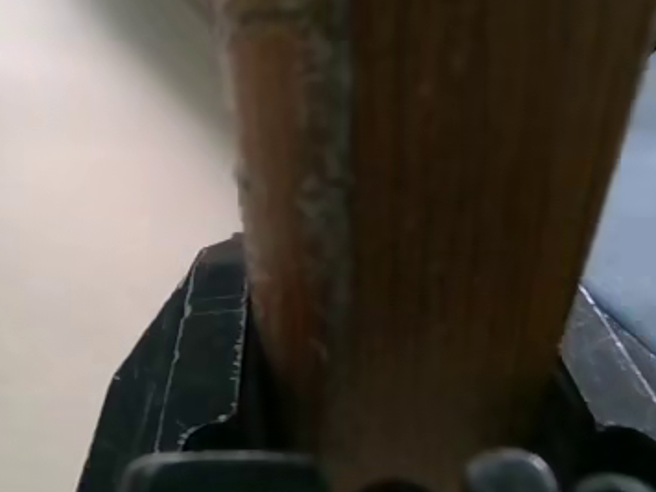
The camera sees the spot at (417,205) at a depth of 0.07 m.
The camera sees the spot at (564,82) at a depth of 0.07 m.
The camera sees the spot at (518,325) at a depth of 0.07 m.
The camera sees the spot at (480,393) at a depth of 0.07 m.
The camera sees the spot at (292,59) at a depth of 0.06 m.
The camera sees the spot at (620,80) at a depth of 0.07 m.
